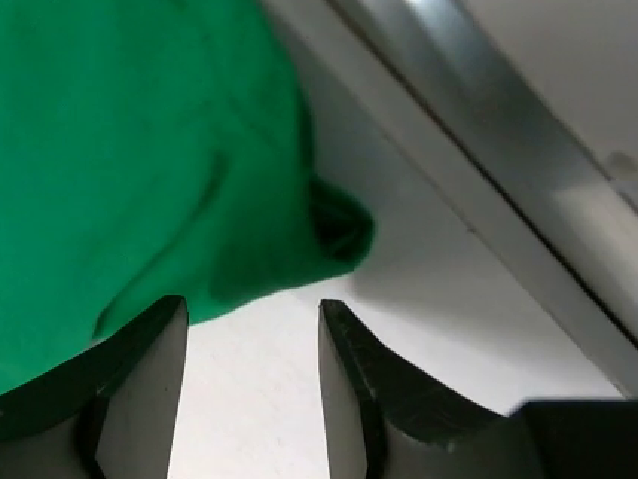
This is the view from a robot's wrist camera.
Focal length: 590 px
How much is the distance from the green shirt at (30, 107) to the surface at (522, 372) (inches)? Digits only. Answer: 6.1
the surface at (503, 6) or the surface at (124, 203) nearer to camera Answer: surface at (503, 6)
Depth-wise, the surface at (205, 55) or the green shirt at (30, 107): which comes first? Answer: surface at (205, 55)
